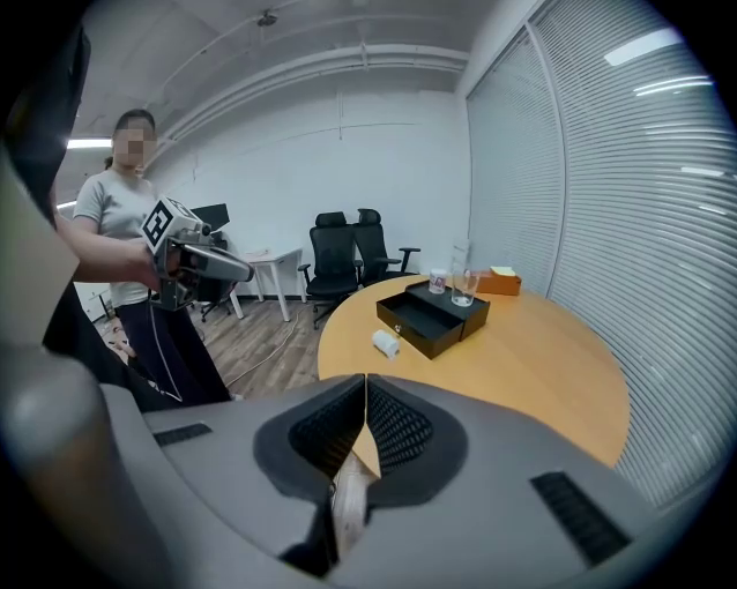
Please report the distance between the lens and the surface at (x=319, y=300). [centimetres] 232
Tell which is farther away: the surface at (x=304, y=365) or the surface at (x=235, y=226). surface at (x=235, y=226)
What's the distance to the surface at (x=341, y=132) from the camera position? [centimetres] 151
